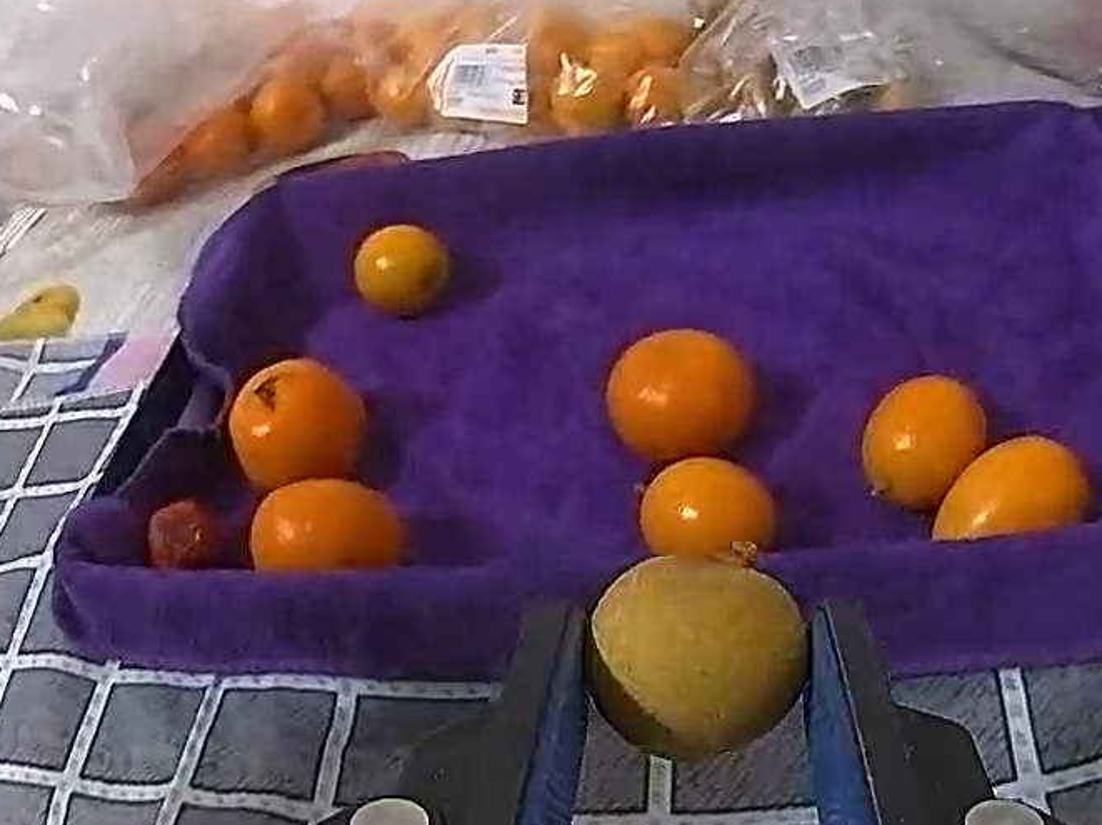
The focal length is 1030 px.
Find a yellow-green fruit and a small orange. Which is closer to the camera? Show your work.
Yellow-green fruit: pixel (699, 645), depth ~ 11.0 cm
Small orange: pixel (292, 427), depth ~ 28.5 cm
Comparison: 11.0 < 28.5
Closer to the camera: yellow-green fruit
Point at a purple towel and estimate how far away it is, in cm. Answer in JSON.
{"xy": [1014, 254], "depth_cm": 34.7}
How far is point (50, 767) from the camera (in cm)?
23.6
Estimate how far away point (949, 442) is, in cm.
25.9
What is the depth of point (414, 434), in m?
0.320
